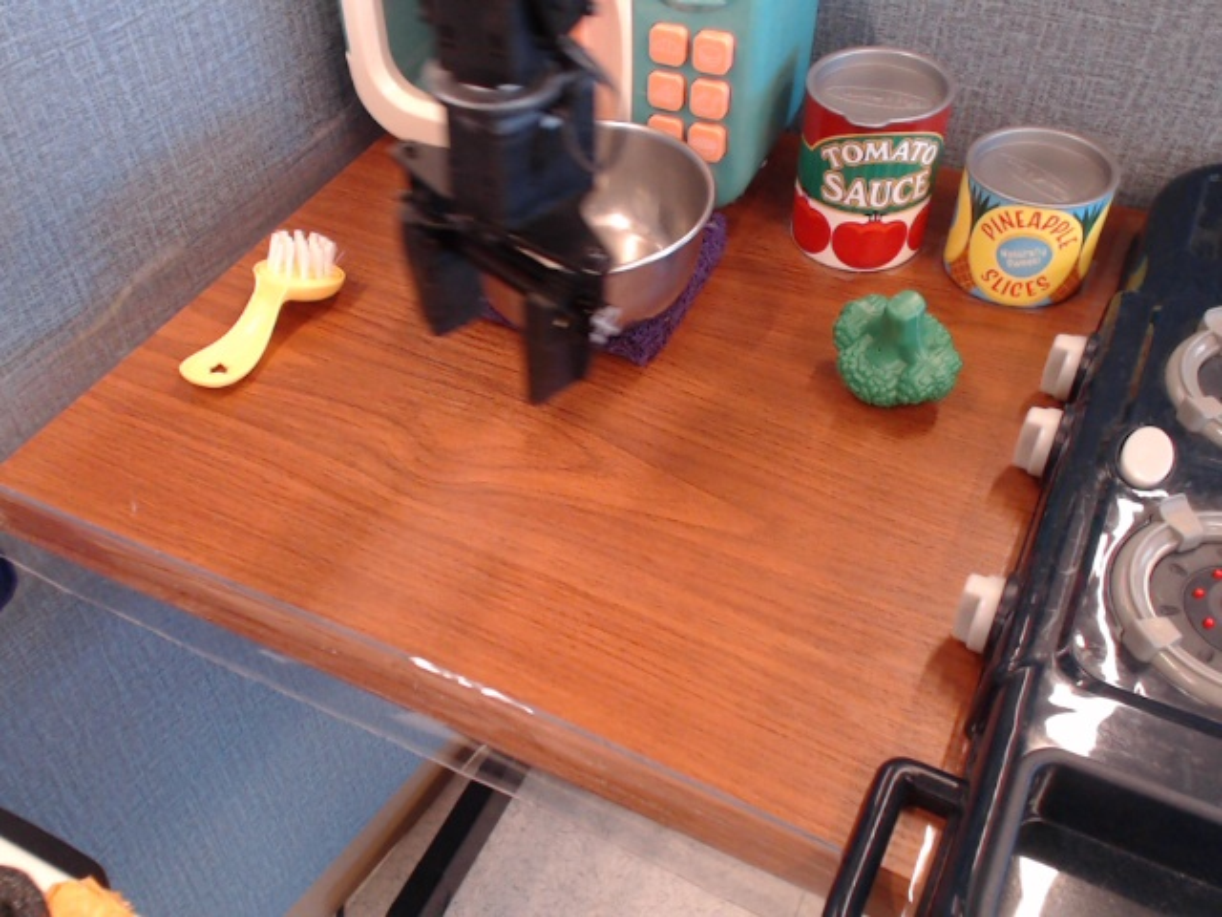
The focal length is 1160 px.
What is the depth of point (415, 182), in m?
0.416
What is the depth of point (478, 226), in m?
0.380
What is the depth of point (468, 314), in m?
0.447
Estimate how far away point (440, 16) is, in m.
0.339
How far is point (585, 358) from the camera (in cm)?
41.3
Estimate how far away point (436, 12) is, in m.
0.339
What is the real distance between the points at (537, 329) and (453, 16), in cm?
9.9
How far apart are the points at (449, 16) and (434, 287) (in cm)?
11.1
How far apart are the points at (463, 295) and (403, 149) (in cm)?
5.8
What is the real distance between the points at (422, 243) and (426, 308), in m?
0.030
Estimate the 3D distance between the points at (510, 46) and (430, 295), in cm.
11.4
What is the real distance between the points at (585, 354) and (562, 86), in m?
0.093
